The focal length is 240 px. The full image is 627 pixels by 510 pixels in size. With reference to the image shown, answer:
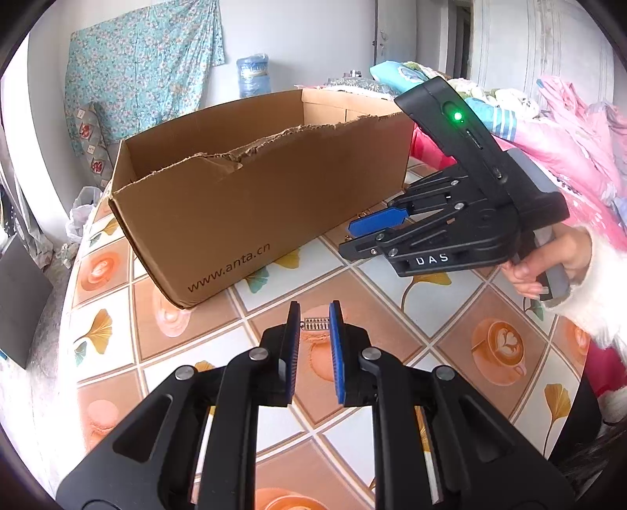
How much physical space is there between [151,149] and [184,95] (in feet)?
5.807

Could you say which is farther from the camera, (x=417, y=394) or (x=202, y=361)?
(x=202, y=361)

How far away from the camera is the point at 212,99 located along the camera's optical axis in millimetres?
1563

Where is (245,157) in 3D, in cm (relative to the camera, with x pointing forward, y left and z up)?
(14.0, 4.3, 5.8)

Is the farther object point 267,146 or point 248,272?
point 248,272

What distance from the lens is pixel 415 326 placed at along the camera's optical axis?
0.558ft

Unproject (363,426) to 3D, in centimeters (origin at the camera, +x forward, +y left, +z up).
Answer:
(11.9, -3.1, -11.2)

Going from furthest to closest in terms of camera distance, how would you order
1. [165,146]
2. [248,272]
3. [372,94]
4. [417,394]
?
[372,94]
[165,146]
[248,272]
[417,394]

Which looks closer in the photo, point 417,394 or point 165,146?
point 417,394

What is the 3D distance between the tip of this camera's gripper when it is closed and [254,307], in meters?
0.075

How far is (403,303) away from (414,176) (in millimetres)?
234

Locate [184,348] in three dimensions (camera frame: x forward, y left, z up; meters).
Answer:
(0.158, 0.102, -0.078)

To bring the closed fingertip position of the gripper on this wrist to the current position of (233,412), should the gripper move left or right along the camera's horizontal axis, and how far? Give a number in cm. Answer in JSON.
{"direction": "left", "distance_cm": 2.2}

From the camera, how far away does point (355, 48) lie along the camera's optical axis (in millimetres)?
1785

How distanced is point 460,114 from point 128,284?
320 mm

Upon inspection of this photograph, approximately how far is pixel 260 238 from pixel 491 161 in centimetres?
17.5

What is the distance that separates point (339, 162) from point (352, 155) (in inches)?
0.63

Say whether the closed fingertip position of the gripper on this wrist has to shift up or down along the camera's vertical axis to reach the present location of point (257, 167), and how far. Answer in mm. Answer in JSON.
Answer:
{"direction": "up", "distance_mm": 89}

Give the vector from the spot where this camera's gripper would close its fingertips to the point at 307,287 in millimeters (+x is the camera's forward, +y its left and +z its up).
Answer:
(68, 5, 3)

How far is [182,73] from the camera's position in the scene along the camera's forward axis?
1.276m

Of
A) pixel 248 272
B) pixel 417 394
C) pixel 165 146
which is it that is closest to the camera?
pixel 417 394

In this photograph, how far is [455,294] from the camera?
18.7 centimetres

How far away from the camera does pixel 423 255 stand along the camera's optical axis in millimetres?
141

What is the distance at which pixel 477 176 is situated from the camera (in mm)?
110

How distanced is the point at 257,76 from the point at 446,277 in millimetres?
1944

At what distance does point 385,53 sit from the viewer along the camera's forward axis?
190.1 centimetres

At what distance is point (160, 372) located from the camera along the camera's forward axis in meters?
0.141
